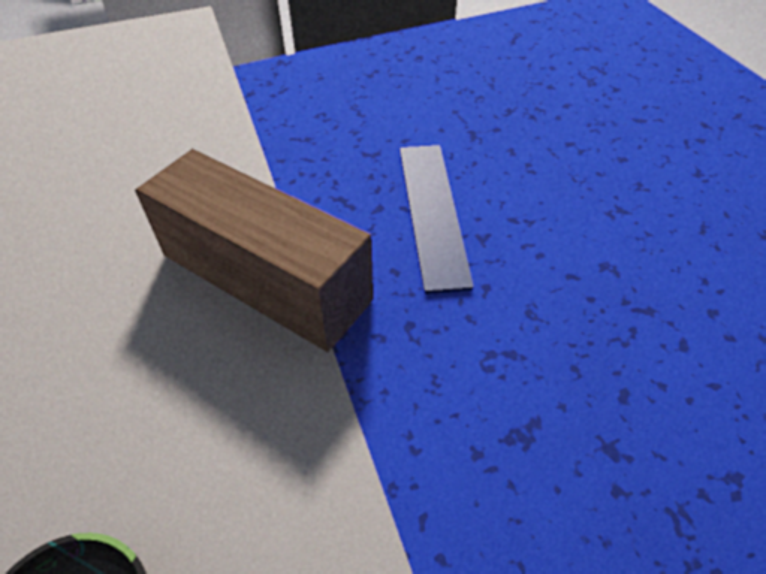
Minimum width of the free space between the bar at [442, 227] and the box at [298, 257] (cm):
3.1 cm
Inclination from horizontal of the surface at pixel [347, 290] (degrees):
90°
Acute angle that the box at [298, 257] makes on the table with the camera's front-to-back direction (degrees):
55°
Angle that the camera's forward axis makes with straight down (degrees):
39°
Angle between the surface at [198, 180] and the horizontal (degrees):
0°
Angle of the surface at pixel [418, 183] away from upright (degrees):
90°
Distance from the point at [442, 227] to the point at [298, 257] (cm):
12.1 cm
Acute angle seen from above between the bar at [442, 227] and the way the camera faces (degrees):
4°
